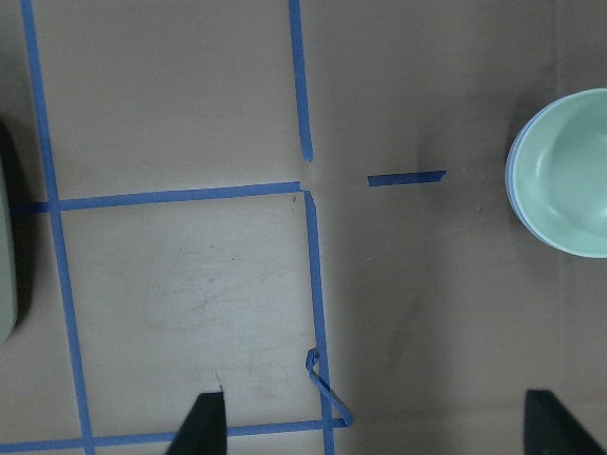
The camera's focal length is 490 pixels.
Which way must you shift to be aligned with the green bowl at pixel (591, 163): left or right? Answer: Right, that's it.
How far does the hand have to reach forward to get level with the green bowl at pixel (591, 163)? Give it in centimeters. No need to be exact. Answer: 30 centimeters ahead.
